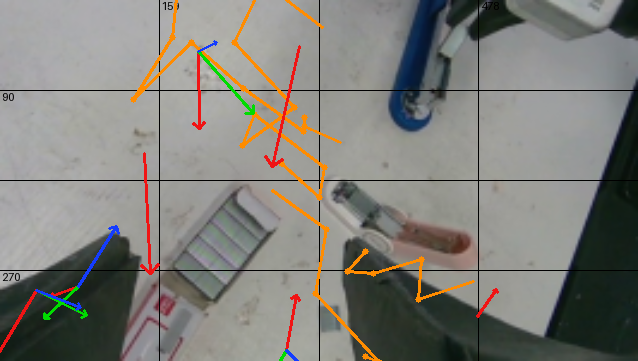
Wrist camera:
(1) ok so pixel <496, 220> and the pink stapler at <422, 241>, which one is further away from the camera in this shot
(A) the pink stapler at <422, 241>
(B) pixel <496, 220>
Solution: (B) pixel <496, 220>
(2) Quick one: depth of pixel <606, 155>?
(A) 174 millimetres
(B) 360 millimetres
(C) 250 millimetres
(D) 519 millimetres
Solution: (D) 519 millimetres
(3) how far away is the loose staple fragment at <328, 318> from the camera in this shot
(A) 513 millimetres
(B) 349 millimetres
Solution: (B) 349 millimetres
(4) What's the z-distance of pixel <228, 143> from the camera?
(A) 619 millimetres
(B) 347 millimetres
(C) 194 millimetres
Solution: (B) 347 millimetres
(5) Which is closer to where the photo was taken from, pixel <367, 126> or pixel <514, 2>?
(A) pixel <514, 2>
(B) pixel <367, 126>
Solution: (A) pixel <514, 2>
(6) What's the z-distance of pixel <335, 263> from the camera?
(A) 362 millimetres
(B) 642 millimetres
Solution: (A) 362 millimetres
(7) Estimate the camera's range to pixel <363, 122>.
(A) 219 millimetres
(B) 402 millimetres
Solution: (B) 402 millimetres
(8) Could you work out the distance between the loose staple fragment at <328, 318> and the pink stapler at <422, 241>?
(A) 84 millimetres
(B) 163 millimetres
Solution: (A) 84 millimetres
